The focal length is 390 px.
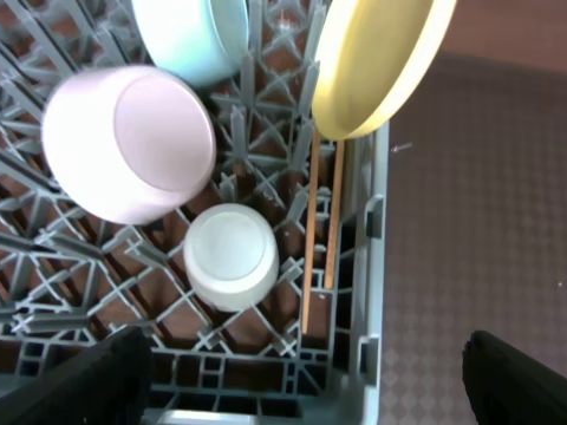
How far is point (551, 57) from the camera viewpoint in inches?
17.41

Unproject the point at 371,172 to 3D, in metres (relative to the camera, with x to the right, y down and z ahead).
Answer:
(0.065, -0.029, 0.280)

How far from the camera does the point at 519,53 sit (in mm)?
439

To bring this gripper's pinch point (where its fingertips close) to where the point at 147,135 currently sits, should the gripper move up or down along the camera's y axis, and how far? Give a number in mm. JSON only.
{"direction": "up", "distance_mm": 85}

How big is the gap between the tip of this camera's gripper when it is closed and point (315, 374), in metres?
0.24

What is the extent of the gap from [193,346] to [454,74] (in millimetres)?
387

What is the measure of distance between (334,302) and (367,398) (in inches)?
4.04

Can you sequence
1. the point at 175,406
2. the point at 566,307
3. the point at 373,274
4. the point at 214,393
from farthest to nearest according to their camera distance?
the point at 566,307 > the point at 214,393 > the point at 175,406 > the point at 373,274

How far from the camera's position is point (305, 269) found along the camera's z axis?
33.0cm

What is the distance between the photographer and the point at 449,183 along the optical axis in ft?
1.25

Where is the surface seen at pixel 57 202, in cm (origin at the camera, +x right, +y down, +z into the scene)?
(-18.9, -0.8, 33.2)

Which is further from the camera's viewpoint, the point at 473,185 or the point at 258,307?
the point at 473,185

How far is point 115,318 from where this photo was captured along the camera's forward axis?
12.79 inches

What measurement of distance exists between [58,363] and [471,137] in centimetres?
43.7

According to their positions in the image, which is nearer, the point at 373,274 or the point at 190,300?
the point at 373,274

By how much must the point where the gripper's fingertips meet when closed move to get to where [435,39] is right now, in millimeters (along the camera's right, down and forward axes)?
(84, -135, 124)

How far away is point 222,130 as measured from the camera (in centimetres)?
36.0

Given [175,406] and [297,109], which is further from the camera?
[297,109]

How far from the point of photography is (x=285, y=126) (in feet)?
1.22

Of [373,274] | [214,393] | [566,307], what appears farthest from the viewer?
[566,307]

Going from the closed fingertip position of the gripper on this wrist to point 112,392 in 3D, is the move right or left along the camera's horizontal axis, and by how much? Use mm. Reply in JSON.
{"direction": "left", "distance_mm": 41}

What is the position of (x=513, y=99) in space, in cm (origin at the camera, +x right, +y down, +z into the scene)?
(26.0, -12.8, 41.6)

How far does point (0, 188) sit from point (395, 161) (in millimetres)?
362

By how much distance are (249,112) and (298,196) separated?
133 mm

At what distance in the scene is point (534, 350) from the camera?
34.7 cm

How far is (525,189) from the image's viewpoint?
1.275ft

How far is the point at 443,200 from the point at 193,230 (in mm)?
257
